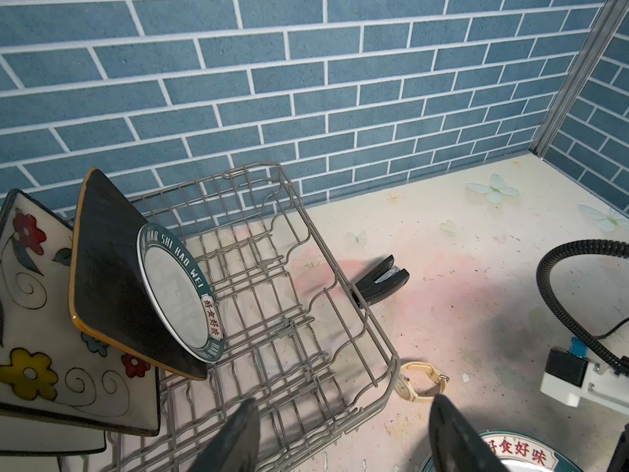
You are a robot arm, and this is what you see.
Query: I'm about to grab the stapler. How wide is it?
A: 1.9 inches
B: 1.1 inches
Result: A
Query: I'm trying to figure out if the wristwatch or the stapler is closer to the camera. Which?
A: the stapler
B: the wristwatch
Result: B
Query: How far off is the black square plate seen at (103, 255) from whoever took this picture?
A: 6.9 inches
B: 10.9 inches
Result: B
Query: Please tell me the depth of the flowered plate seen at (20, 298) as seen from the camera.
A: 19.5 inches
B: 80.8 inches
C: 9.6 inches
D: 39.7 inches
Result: C
